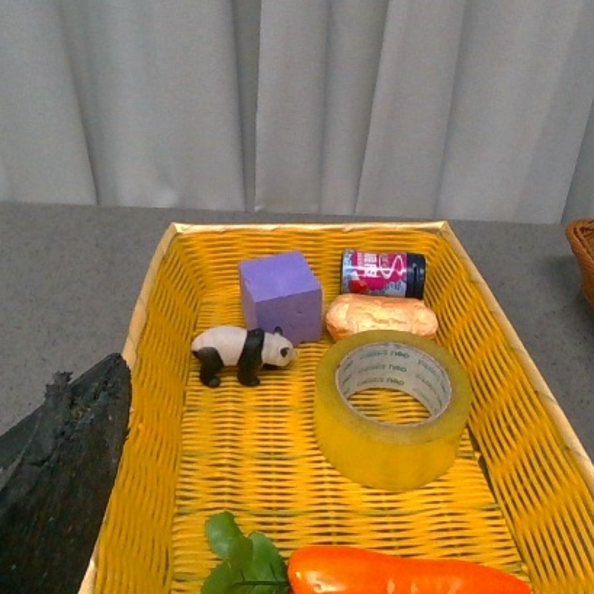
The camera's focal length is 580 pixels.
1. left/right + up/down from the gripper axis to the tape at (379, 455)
0.033 m to the right / 0.223 m down.
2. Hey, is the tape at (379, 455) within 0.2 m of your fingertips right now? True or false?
False.
